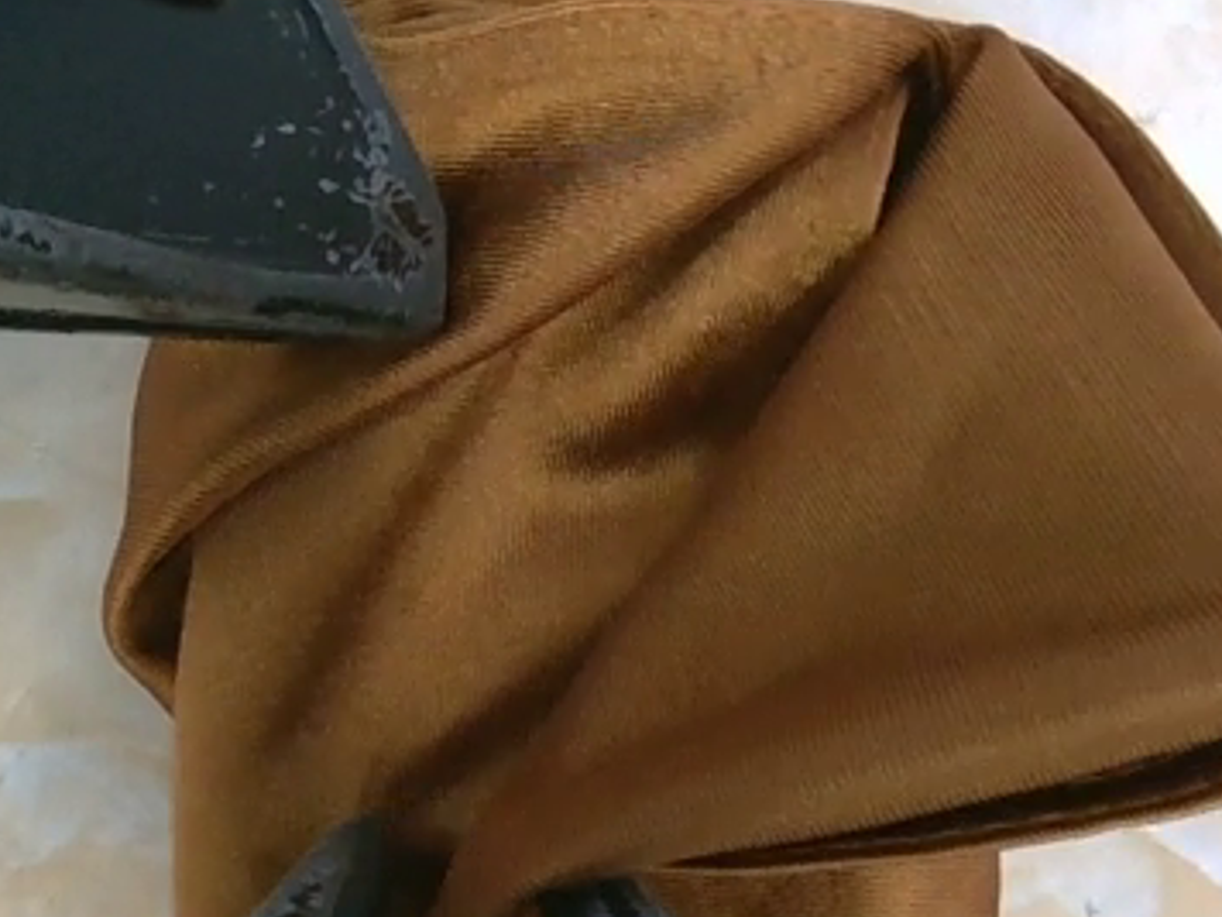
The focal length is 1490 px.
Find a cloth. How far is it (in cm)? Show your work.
Location: (856, 554)
Endpoints: (176, 890), (1167, 170)
Apparent size = sqrt((1167 - 176)^2 + (890 - 170)^2) = 1225 px
Actual size: about 12.1 cm
Depth = focal length * actual size / apparent size = 1490 * 12.1 / 1225 = 14.7 cm
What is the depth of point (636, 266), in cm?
14.3
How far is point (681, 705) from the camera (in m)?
0.136
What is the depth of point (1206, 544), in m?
0.126
